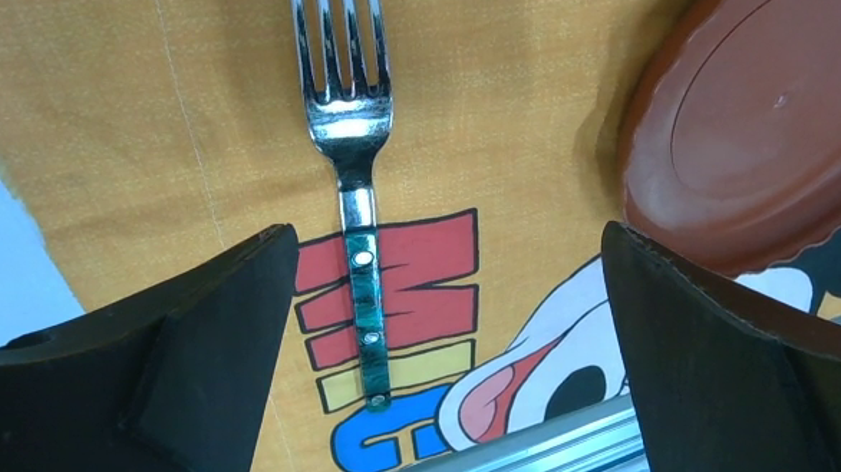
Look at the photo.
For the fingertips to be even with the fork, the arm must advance 0.033 m.
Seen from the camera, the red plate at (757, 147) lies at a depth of 0.245 m.
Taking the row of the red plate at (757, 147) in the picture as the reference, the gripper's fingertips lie below it.
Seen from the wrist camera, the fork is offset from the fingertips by 0.029 m to the left.
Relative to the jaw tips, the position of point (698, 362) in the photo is lower.
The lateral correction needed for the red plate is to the right.
